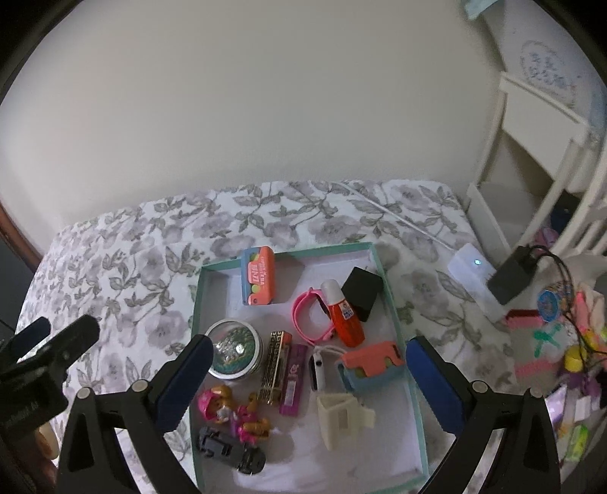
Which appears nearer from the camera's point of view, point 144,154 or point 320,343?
point 320,343

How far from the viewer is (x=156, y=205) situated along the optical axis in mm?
437

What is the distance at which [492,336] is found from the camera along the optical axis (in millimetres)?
228

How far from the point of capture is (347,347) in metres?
0.242

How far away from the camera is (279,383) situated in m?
0.215

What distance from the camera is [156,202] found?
441 millimetres

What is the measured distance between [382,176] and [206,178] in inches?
14.14

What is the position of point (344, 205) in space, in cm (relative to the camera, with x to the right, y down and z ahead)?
(6.0, -10.2, 37.5)

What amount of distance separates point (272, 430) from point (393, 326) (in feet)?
0.567

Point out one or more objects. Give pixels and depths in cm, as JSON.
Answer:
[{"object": "white box", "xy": [474, 273], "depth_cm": 25.3}, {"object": "round tin", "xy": [235, 353], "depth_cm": 22.4}, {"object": "black toy skateboard", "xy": [231, 452], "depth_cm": 16.6}, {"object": "gold bar", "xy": [275, 364], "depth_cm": 22.3}, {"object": "black cube", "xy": [360, 288], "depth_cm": 25.6}, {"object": "orange bottle", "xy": [343, 315], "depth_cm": 22.9}]

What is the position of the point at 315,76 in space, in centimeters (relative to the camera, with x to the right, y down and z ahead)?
(1.2, -30.8, 28.5)

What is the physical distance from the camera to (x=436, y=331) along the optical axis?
24.6 centimetres

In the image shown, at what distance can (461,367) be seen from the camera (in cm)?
21.5

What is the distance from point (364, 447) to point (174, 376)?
208 mm

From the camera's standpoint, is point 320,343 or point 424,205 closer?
point 320,343

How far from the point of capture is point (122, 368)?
0.237 meters

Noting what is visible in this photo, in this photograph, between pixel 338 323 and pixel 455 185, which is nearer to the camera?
pixel 338 323

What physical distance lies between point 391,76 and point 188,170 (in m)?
0.432
